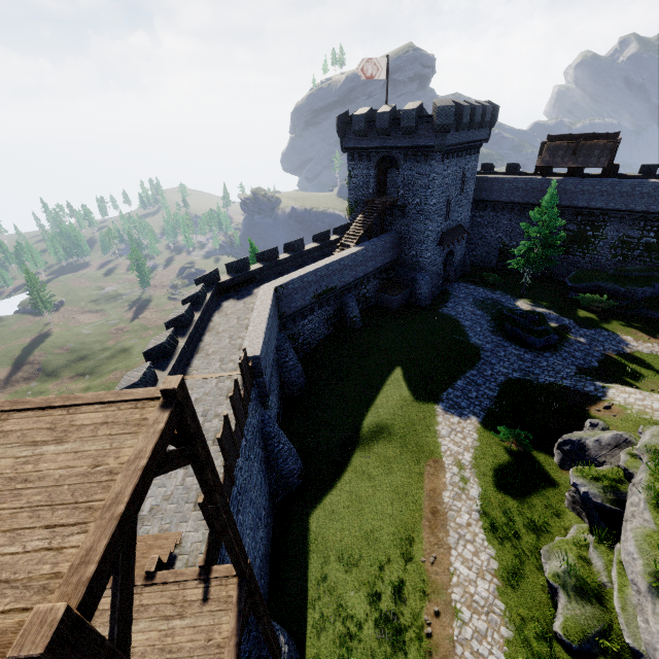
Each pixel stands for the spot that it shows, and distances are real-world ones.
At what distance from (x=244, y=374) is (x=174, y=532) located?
5.98 m

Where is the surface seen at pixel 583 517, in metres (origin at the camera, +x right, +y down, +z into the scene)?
(10.91, 8.08, 14.16)

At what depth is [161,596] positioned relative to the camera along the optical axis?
7828 millimetres

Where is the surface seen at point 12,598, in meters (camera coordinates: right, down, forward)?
(-2.83, 2.41, 2.95)

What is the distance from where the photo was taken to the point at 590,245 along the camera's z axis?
34.8 m

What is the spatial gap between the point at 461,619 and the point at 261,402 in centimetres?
1194

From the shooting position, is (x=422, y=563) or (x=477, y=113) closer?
(x=422, y=563)

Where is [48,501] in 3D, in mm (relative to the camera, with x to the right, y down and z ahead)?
(-3183, 1957, 3738)

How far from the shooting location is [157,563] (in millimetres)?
8312

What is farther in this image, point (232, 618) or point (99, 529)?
point (232, 618)

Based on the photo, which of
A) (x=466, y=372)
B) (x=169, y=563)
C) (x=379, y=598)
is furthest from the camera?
(x=466, y=372)

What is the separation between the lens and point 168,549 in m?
8.95

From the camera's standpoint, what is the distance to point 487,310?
3177 cm

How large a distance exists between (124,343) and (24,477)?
81444mm

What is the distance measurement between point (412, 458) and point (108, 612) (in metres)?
15.0

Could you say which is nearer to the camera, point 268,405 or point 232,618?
point 232,618

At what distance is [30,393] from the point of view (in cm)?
6438

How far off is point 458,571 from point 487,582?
1.05 meters

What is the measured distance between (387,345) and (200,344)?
1522 centimetres

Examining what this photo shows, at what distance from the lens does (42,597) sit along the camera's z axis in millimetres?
2939

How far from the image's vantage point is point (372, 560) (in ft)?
49.1

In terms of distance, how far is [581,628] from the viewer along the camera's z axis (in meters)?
11.2

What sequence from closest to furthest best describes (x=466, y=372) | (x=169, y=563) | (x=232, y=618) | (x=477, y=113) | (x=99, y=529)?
1. (x=99, y=529)
2. (x=232, y=618)
3. (x=169, y=563)
4. (x=466, y=372)
5. (x=477, y=113)
